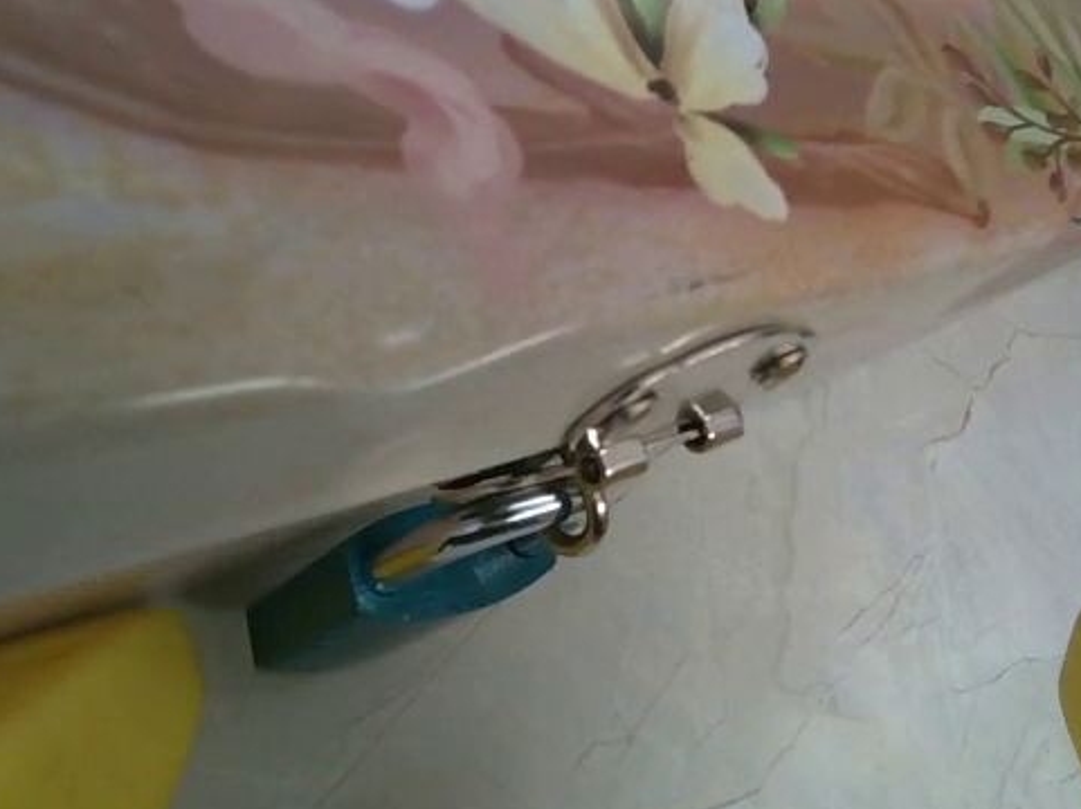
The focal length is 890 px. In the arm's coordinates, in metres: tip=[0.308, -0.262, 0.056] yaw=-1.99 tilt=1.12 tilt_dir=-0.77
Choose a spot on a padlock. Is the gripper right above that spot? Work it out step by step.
Padlock: pixel (396, 583)
Spot straight below the gripper: (467, 706)
Error right in the picture ~ -0.022 m
Error up in the picture ~ 0.007 m
Picture right, in the arm's axes = (cos(yaw), sin(yaw)) = (cos(-1.99), sin(-1.99)) = (-0.407, -0.913)
Picture up, in the arm's axes = (-sin(yaw), cos(yaw)) = (0.913, -0.407)
Move = error right * picture right + error up * picture up = -0.022 * (-0.407, -0.913) + 0.007 * (0.913, -0.407) = (0.015, 0.017) m
Goal = tip + move = (0.308, -0.262) + (0.015, 0.017) = (0.323, -0.245) m
Distance to move = sqrt(0.015**2 + 0.017**2) = 0.023 m
Lined up (within 0.02 m)? 0.023 >= 0.02, so no
